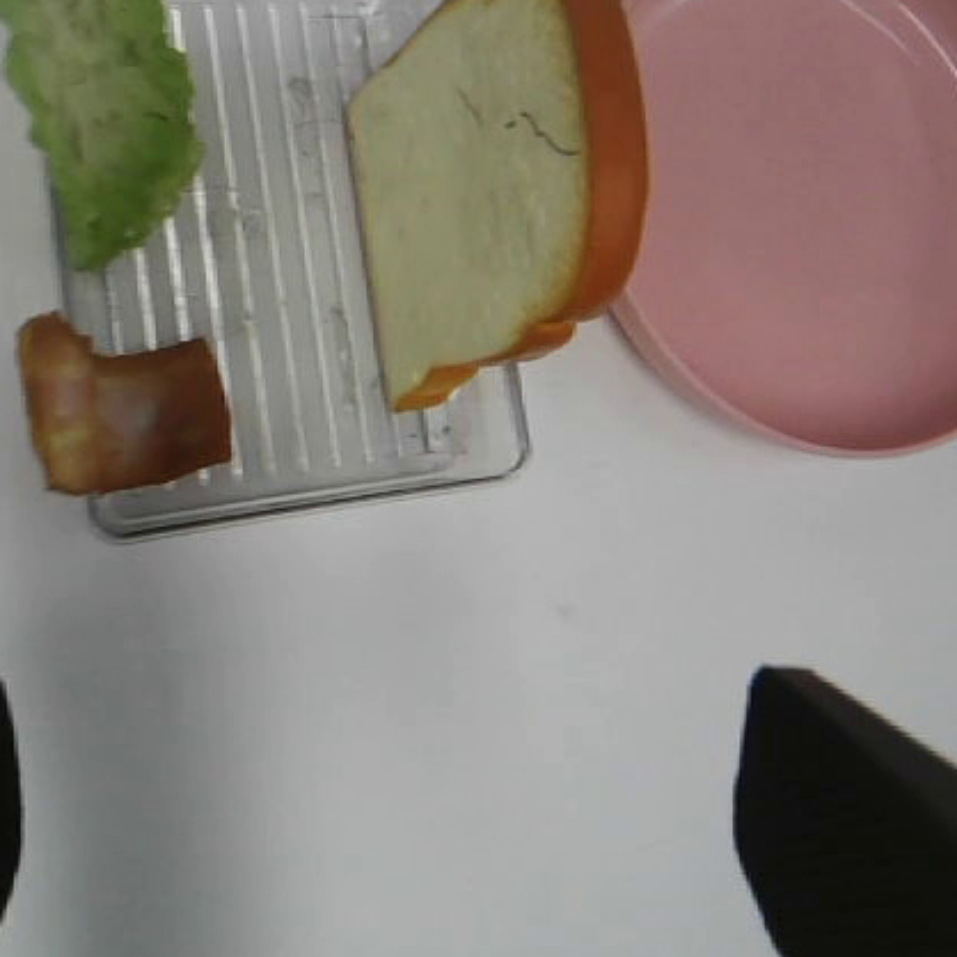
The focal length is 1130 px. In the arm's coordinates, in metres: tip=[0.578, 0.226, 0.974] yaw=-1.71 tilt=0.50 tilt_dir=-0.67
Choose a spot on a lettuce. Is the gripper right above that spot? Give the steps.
Lettuce: pixel (92, 69)
Where the gripper would land: (147, 601)
Offset right in the picture ≈ -0.023 m
Offset up in the picture ≈ 0.163 m
Picture right, in the arm's axes = (cos(yaw), sin(yaw)) = (cos(-1.71), sin(-1.71)) = (-0.139, -0.990)
Picture up, in the arm's axes = (-sin(yaw), cos(yaw)) = (0.990, -0.139)
Move = offset right × picture right + offset up × picture up = -0.023 × (-0.139, -0.990) + 0.163 × (0.990, -0.139) = (0.165, 0.000) m
Target = tip + move = (0.578, 0.226) + (0.165, 0.000) = (0.743, 0.226) m
Length of the move = √(0.165² + 0.000²) = 0.165 m
Lined up (within 0.02 m)? 0.165 ≥ 0.02, so no
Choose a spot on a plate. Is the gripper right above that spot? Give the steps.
Plate: pixel (855, 266)
Where the gripper would land: (147, 601)
Offset right in the picture ≈ 0.266 m
Offset up in the picture ≈ 0.129 m
Picture right, in the arm's axes = (cos(yaw), sin(yaw)) = (cos(-1.71), sin(-1.71)) = (-0.139, -0.990)
Picture up, in the arm's axes = (-sin(yaw), cos(yaw)) = (0.990, -0.139)
Move = offset right × picture right + offset up × picture up = 0.266 × (-0.139, -0.990) + 0.129 × (0.990, -0.139) = (0.091, -0.281) m
Target = tip + move = (0.578, 0.226) + (0.091, -0.281) = (0.669, -0.055) m
Length of the move = √(0.091² + (-0.281)²) = 0.295 m
Lined up (within 0.02 m)? 0.295 ≥ 0.02, so no
